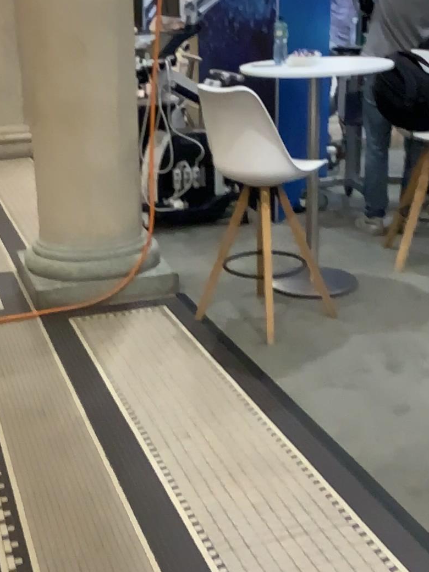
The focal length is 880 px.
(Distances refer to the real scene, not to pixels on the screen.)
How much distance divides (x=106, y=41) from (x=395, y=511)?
2.53m

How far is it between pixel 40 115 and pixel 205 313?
121cm

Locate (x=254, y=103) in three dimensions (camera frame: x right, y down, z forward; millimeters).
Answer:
(165, -748, 3620)

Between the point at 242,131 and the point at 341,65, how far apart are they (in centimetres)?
71

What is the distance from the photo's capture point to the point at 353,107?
462 centimetres

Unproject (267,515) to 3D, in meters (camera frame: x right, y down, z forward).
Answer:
(0.15, 0.66, 2.59)

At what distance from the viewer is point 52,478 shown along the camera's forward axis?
2785 mm

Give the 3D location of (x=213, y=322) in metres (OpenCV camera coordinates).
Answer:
(0.00, 0.16, 4.06)

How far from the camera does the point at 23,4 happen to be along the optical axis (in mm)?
3904

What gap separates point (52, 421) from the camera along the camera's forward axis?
3.16m

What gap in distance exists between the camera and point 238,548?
244 centimetres

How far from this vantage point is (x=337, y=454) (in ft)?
9.58

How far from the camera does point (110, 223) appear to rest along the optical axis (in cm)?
431

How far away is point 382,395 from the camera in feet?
10.9

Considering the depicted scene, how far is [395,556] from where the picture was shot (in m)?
2.39
